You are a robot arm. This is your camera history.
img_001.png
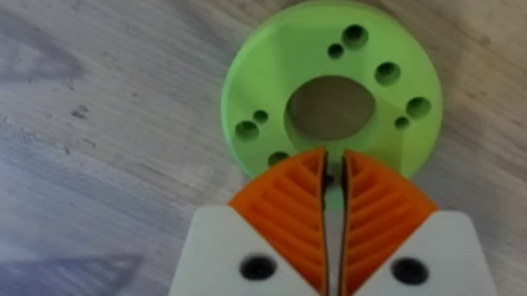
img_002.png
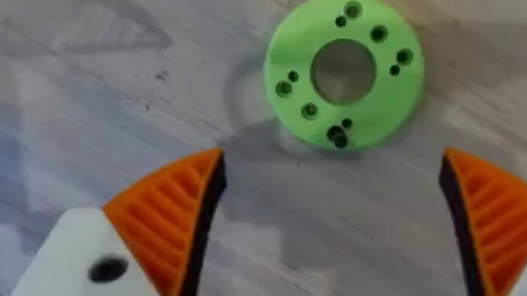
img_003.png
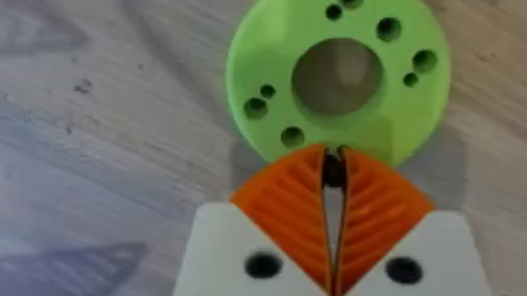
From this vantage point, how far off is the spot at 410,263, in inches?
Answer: about 5.4 inches
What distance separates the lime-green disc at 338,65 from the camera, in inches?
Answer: about 7.8 inches
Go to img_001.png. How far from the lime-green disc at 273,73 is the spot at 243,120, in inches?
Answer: about 1.0 inches
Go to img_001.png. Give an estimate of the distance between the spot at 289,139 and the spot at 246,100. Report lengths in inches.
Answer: about 1.0 inches
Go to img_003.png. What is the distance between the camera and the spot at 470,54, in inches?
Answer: about 7.7 inches
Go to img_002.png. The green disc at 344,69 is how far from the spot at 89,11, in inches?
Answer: about 6.0 inches
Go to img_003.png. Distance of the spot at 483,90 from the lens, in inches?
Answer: about 7.9 inches
